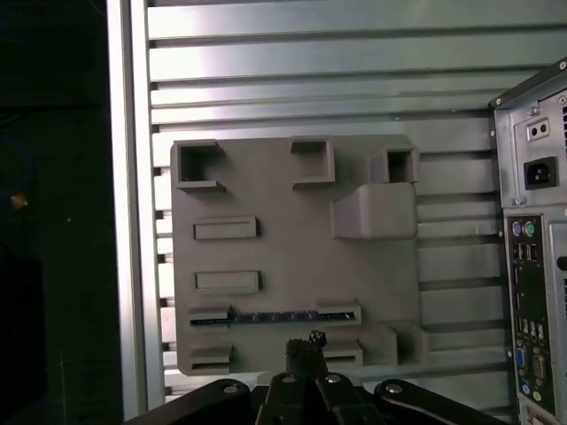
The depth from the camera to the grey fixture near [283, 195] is 12 inches.
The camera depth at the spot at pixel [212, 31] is 13 inches.
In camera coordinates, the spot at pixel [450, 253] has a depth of 13 inches.
